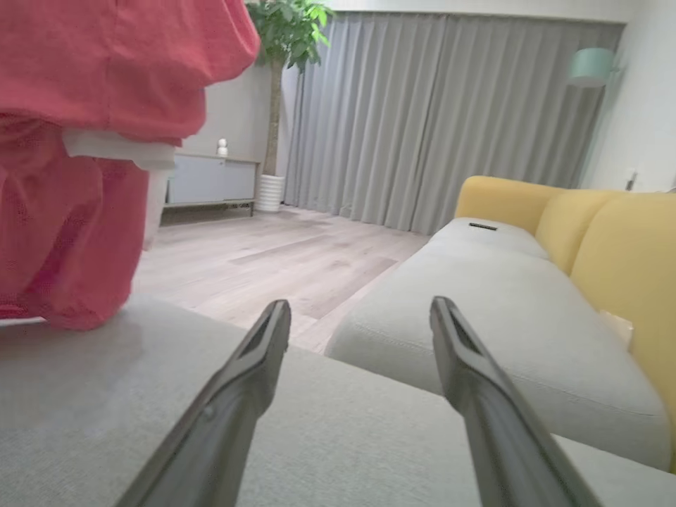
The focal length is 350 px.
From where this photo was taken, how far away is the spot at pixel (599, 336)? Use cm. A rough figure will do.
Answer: The distance from the camera to the spot at pixel (599, 336) is 66 cm.
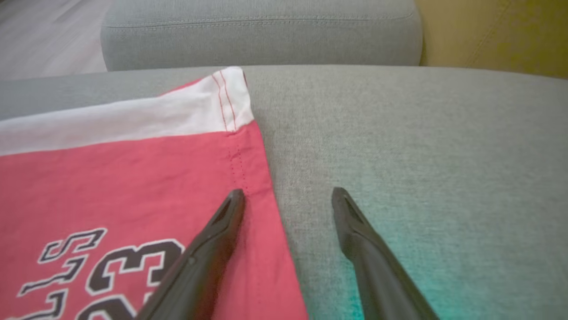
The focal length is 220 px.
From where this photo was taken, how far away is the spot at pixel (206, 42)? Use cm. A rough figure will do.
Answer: The distance from the camera to the spot at pixel (206, 42) is 33 cm.
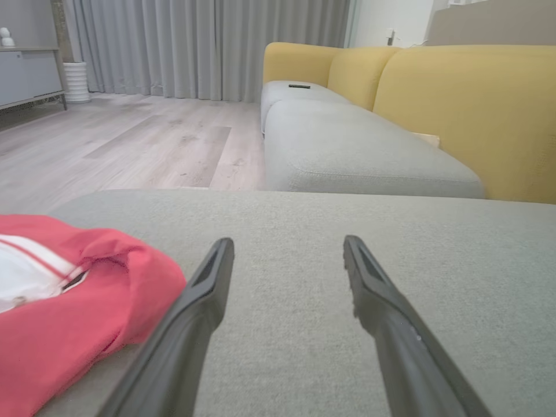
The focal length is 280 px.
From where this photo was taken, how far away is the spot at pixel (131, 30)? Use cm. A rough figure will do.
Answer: The distance from the camera to the spot at pixel (131, 30) is 328 cm.
